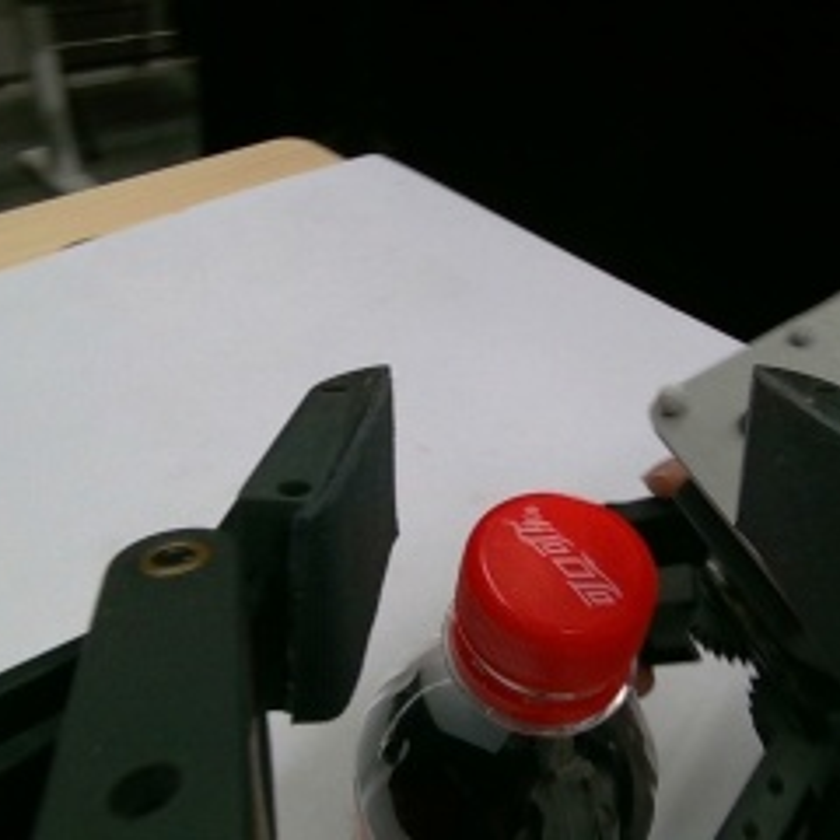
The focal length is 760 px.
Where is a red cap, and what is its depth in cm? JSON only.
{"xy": [575, 635], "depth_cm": 12.7}
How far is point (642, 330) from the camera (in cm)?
53.2
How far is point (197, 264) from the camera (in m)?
0.490
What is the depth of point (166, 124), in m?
1.970
